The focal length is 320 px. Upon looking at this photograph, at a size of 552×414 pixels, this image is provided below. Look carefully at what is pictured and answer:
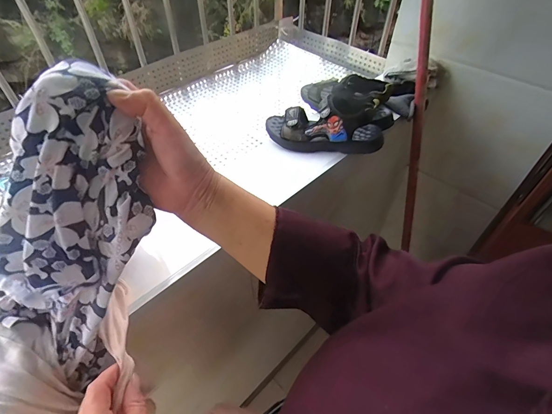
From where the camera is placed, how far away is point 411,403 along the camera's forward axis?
0.638 feet

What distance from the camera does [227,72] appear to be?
113.9 centimetres

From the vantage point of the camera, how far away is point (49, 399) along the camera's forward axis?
0.307 meters

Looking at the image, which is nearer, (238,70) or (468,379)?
(468,379)

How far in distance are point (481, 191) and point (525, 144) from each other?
14.5 centimetres

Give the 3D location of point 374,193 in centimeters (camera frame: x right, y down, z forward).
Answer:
(27.2, -3.7, 87.4)

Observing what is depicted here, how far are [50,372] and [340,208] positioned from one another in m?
0.762

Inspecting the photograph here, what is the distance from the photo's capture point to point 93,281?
267mm

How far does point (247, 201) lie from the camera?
304 millimetres

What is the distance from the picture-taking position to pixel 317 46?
3.692 feet

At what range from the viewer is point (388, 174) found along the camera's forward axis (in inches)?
32.00

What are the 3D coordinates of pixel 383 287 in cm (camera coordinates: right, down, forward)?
(9.4, 7.1, 27.8)

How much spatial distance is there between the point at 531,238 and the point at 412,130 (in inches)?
11.76

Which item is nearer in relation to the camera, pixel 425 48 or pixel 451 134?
pixel 425 48

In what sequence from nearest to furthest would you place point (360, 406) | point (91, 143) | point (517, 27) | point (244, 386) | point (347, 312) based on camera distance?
point (360, 406) < point (91, 143) < point (347, 312) < point (517, 27) < point (244, 386)

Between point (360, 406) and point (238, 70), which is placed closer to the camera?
point (360, 406)

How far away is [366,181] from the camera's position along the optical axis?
84.8cm

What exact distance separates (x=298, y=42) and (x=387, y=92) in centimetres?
70.4

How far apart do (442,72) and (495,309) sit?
26.35 inches

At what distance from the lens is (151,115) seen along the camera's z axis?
250mm

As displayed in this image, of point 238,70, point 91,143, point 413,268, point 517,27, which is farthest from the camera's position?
point 238,70

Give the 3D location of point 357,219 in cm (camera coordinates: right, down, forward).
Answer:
(24.4, 3.8, 94.4)

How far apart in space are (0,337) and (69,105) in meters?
0.245
